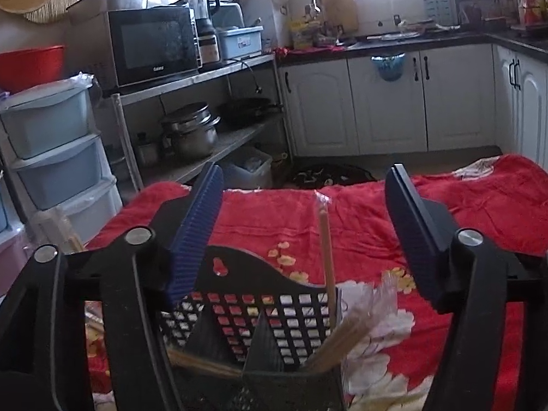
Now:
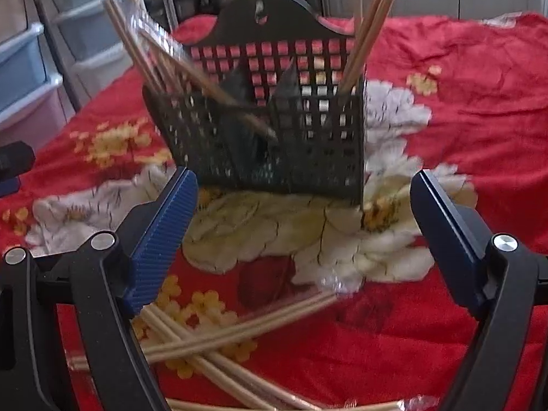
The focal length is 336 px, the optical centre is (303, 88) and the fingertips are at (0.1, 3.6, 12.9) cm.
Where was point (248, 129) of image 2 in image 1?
[220, 379]
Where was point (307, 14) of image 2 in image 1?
[268, 271]
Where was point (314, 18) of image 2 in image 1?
[277, 275]
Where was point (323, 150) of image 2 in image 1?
[301, 395]
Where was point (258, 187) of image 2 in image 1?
out of view
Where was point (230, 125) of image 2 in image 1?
[201, 381]
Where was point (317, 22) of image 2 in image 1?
[282, 276]
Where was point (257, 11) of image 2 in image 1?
[215, 264]
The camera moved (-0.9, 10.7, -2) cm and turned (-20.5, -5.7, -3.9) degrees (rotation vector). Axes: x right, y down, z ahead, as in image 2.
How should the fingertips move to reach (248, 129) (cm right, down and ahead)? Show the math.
Match in image 1: (220, 379)
Lens distortion: too large to triangulate
Depth by eye ~ 25.8 cm
Right of the camera = (x - centre x) * depth / focal length = (248 - 303) * 25.8 / 336 = -4.2 cm
Down from the camera = (y - centre y) * depth / focal length = (129 - 88) * 25.8 / 336 = 3.1 cm
From the fingertips = (right, down, depth) - fingertips = (-4.2, 3.1, 25.8) - (0.1, 3.6, 12.9) = (-4.3, -0.5, 12.9) cm
Would the fingertips close on that exact spot? no
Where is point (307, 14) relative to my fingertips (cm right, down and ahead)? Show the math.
Match in image 1: (268, 271)
Lens distortion: too large to triangulate
Depth by eye ~ 26.8 cm
Right of the camera = (x - centre x) * depth / focal length = (307 - 303) * 26.8 / 336 = 0.3 cm
Down from the camera = (y - centre y) * depth / focal length = (14 - 88) * 26.8 / 336 = -5.9 cm
From the fingertips = (right, down, depth) - fingertips = (0.3, -5.9, 26.8) - (0.1, 3.6, 12.9) = (0.2, -9.5, 13.9) cm
Would the fingertips close on that exact spot? no
